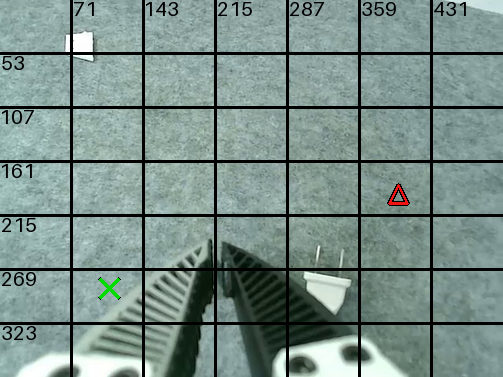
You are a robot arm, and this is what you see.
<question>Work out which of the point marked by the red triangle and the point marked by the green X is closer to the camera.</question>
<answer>the point marked by the green X</answer>
